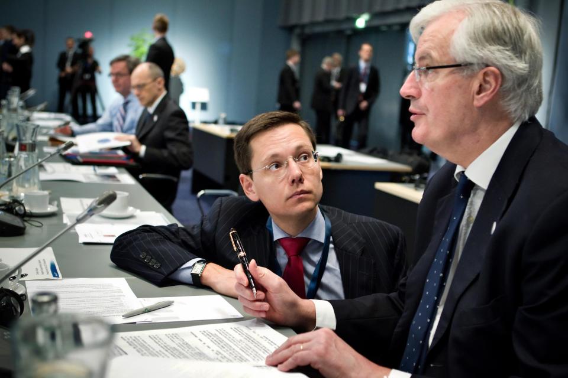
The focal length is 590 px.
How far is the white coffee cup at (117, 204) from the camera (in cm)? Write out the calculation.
Opposite edges: (102, 211), (128, 192)
Physical size ~ 13.2 cm
Size in the image = sqrt((128 - 102)**2 + (211 - 192)**2) = 32 px
Depth = focal length * physical size / size in the image = 590 * 13.2 / 32 = 243.4 cm
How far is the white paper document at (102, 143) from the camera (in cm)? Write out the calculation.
Opposite edges: (77, 148), (130, 142)
Physical size ~ 37.2 cm
Size in the image = sqrt((130 - 77)**2 + (148 - 142)**2) = 53 px
Depth = focal length * physical size / size in the image = 590 * 37.2 / 53 = 414.1 cm
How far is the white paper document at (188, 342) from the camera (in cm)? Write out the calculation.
Opposite edges: (115, 334), (280, 344)
Physical size ~ 34.9 cm
Size in the image = sqrt((280 - 115)**2 + (344 - 334)**2) = 165 px
Depth = focal length * physical size / size in the image = 590 * 34.9 / 165 = 124.8 cm
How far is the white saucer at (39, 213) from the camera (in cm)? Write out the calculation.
Opposite edges: (26, 214), (58, 208)
Physical size ~ 13.3 cm
Size in the image = sqrt((58 - 26)**2 + (214 - 208)**2) = 33 px
Depth = focal length * physical size / size in the image = 590 * 13.3 / 33 = 237.8 cm
